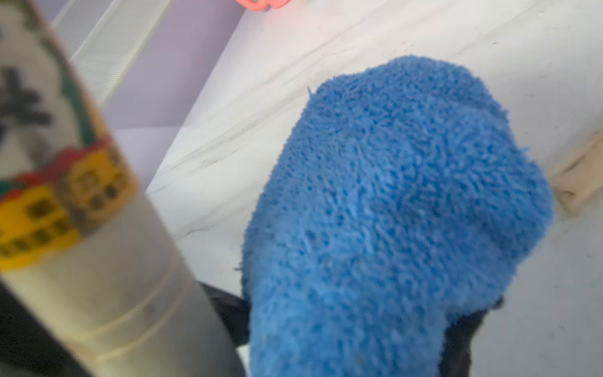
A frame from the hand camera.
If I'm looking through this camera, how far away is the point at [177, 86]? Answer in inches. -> 26.1
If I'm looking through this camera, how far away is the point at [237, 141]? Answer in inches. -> 17.7
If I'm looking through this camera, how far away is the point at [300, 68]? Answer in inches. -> 16.5
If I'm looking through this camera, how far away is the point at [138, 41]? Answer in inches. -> 19.5
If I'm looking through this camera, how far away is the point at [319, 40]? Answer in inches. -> 16.5
